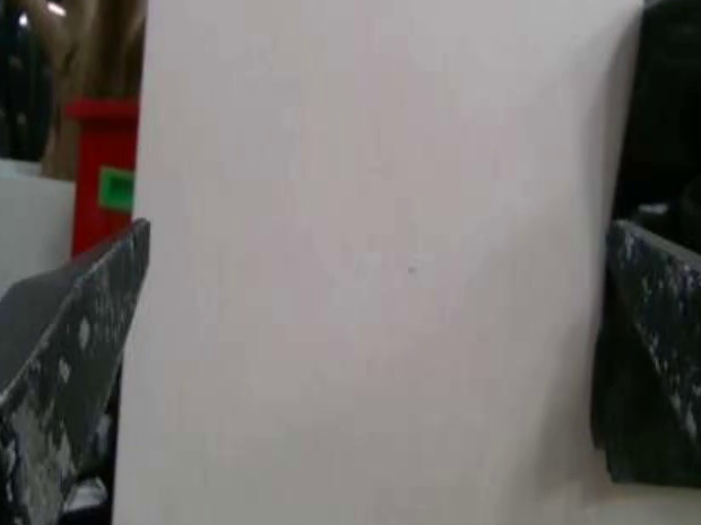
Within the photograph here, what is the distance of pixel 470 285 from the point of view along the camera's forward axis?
1.590ft

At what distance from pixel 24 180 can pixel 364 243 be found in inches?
23.13

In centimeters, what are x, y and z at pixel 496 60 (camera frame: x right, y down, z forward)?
(12.4, -12.9, 46.7)

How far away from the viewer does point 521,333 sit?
480mm

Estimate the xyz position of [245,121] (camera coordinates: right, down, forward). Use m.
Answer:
(-0.098, -0.100, 0.511)

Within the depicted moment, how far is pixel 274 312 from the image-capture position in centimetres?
51.9

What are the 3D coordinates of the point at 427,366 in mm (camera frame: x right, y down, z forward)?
(68, 68, 497)

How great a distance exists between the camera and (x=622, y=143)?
44.0 cm

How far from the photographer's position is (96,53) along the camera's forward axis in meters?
0.919

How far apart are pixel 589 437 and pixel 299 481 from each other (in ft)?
0.846

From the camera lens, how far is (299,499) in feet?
1.732

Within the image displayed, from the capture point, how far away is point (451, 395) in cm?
49.5

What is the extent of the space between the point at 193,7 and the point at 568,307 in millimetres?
395

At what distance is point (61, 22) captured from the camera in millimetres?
975

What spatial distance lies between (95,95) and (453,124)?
70.4 centimetres

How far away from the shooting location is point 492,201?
47.6 cm

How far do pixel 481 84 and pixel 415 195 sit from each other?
0.296 feet

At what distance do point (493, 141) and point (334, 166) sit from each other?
139 millimetres
